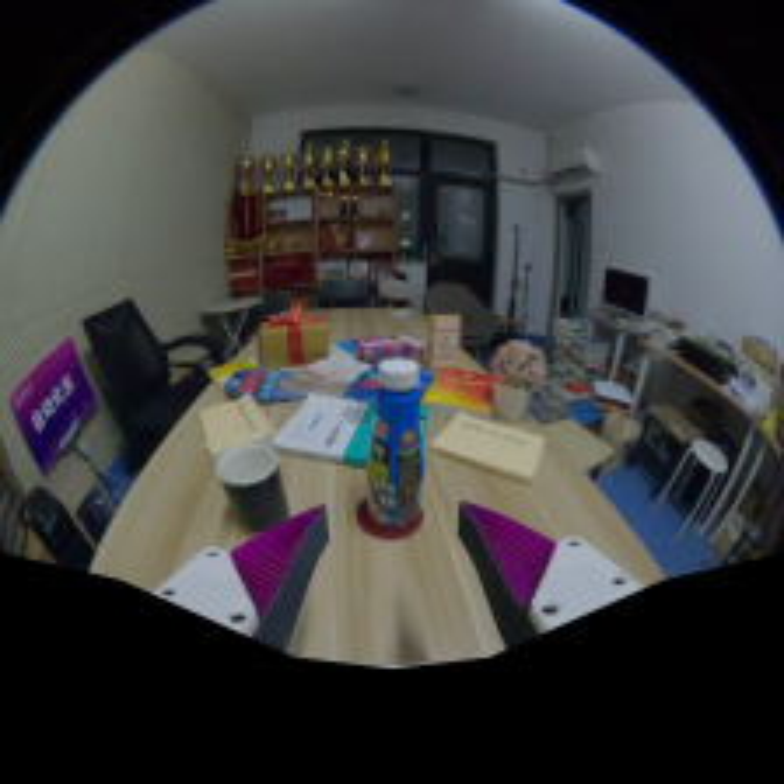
Q1. Suppose the robot is aiming for the dark grey cup but is positioned above the bottle near (397, 439) by mistake. To fix this, should it move left or right?
A1. Left

Q2. To find the dark grey cup in a copy of this photo rotated 180 degrees, should you look on the right or left?
A2. Right

